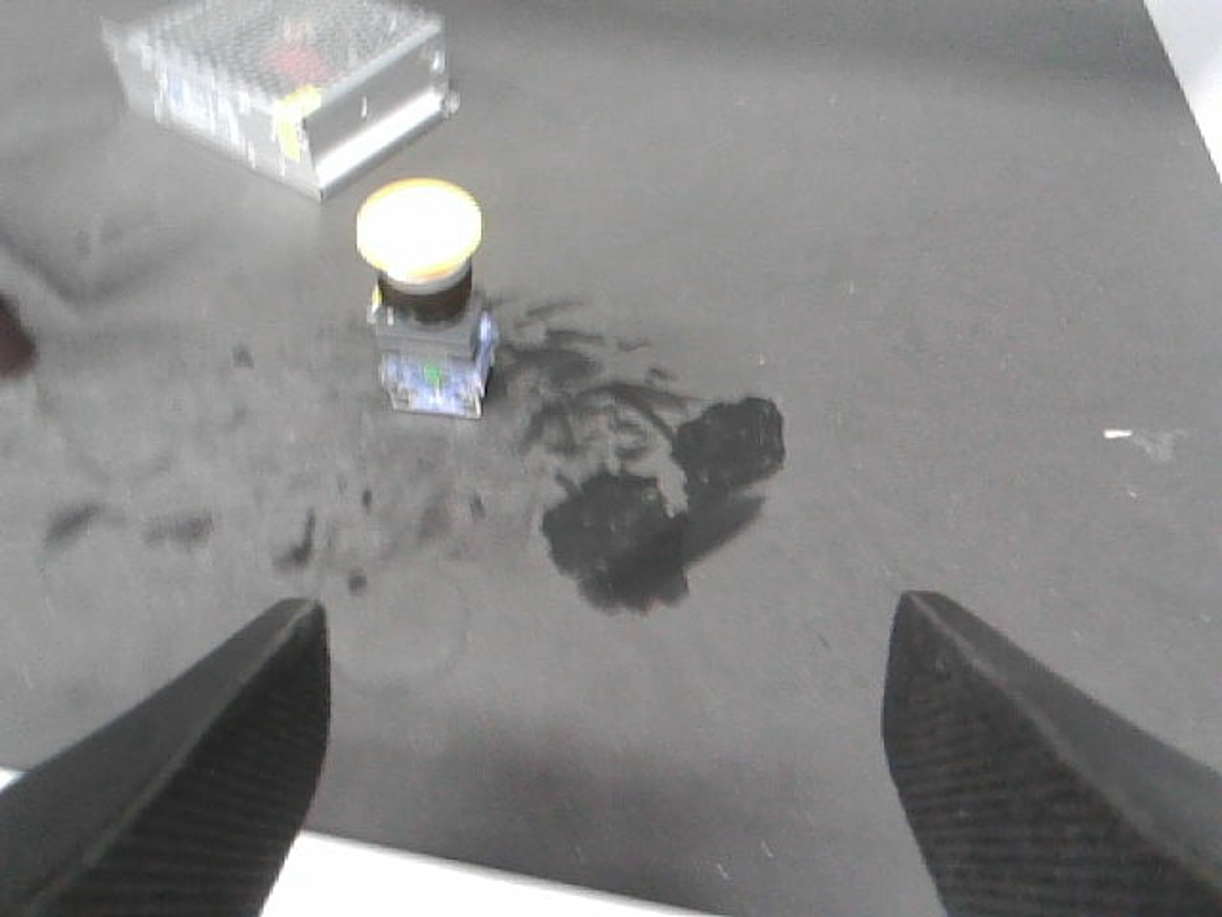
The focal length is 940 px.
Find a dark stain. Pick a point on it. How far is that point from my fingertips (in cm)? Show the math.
Where the fingertips would meet: pixel (611, 663), depth: about 12.0 cm
Dark stain: pixel (184, 530), depth: about 30.7 cm
Ahead = object depth - fingertip depth = 30.7 - 12.0 = 18.7 cm
Right of the fingertips: about -13.8 cm
Down from the fingertips: about 0.3 cm
Straight-line distance = sqrt(ahead^2 + right^2 + down^2) = sqrt(18.7^2 + (-13.8)^2 + 0.3^2) = 23.2 cm
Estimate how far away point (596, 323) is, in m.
0.377
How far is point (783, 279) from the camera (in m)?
0.399
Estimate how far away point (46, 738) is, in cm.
26.3
